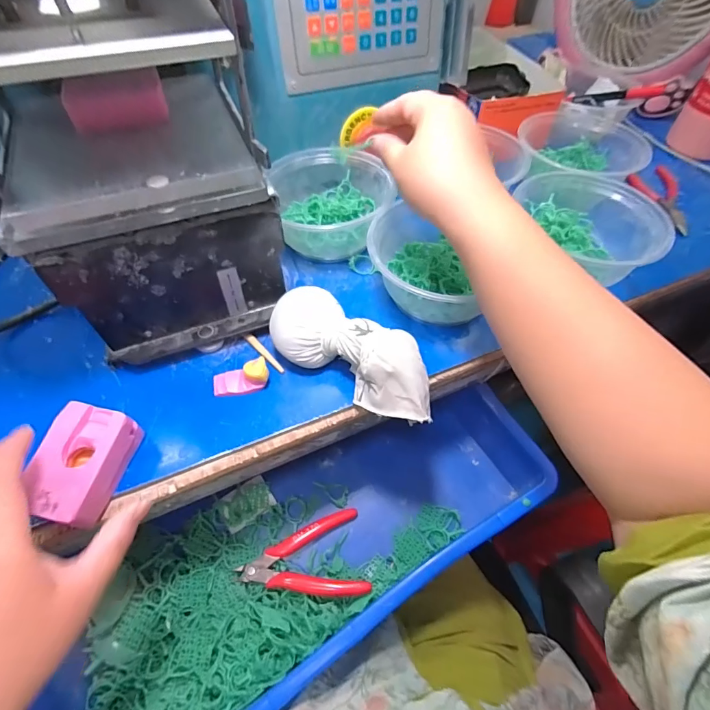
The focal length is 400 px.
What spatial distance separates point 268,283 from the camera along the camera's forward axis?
0.339 m

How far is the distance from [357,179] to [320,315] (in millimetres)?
200

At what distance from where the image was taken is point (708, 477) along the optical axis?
0.193 metres

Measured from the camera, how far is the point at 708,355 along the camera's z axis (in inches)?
26.61

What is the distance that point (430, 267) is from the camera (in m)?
0.351

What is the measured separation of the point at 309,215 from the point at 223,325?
0.488ft

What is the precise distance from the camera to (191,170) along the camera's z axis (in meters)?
0.235

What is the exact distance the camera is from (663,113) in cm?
58.3

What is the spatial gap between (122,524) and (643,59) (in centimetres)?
79.7

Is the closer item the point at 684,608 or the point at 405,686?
the point at 684,608

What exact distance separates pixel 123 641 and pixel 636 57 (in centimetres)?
89.9

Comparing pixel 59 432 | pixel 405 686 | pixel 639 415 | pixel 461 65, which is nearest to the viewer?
pixel 639 415

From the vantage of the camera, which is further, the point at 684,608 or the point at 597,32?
the point at 597,32

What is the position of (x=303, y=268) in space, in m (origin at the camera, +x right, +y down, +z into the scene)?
(-0.053, -0.088, 0.410)

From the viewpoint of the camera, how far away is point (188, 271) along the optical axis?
293 millimetres

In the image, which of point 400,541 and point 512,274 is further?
point 400,541

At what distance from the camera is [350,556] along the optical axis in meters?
0.389

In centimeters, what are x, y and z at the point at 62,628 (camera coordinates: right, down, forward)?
(-14.6, 13.7, 20.2)

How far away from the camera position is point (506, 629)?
417 millimetres

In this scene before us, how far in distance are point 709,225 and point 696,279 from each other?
86 mm

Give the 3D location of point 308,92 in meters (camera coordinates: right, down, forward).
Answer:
(-0.045, -0.252, 0.387)

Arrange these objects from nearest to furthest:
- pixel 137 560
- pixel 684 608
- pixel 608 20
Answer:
1. pixel 684 608
2. pixel 137 560
3. pixel 608 20

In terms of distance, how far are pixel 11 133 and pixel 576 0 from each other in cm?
69.7
